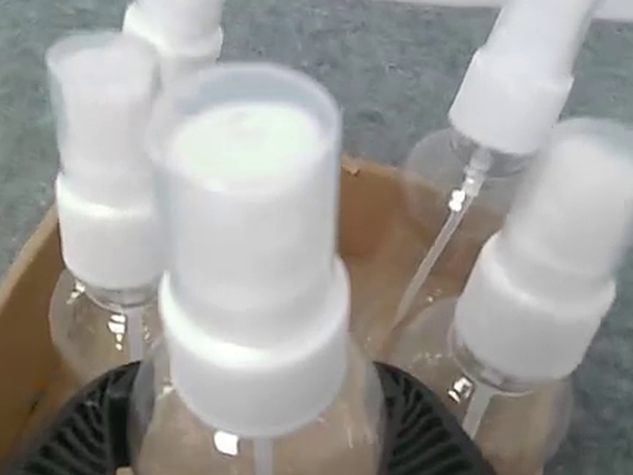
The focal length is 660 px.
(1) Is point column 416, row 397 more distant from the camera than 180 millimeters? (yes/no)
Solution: no
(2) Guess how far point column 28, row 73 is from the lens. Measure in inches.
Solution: 12.6 inches
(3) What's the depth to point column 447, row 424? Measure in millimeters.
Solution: 107 millimeters
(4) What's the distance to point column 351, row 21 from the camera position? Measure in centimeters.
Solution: 35.6 centimeters
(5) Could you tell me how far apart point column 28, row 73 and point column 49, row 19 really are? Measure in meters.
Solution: 0.041 meters
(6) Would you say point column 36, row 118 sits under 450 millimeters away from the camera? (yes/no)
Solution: yes
